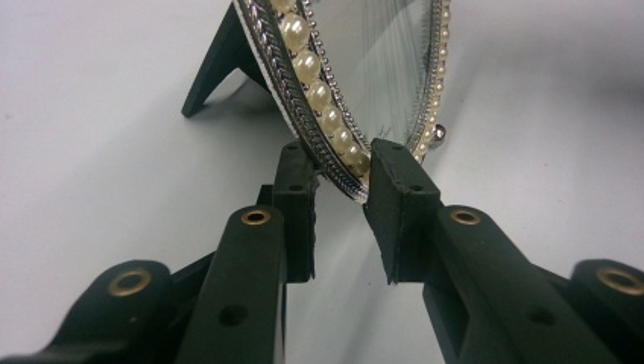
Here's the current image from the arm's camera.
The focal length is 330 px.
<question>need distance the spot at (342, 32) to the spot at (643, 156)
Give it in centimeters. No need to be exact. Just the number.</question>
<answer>20</answer>
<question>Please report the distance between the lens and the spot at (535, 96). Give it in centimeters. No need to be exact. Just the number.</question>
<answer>21</answer>
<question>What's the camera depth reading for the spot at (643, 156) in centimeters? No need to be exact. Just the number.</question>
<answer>18</answer>
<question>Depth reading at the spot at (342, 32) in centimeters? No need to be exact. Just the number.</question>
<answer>9</answer>
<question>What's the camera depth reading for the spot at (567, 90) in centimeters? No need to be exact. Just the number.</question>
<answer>21</answer>
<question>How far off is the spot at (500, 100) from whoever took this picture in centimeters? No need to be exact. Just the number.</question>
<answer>20</answer>
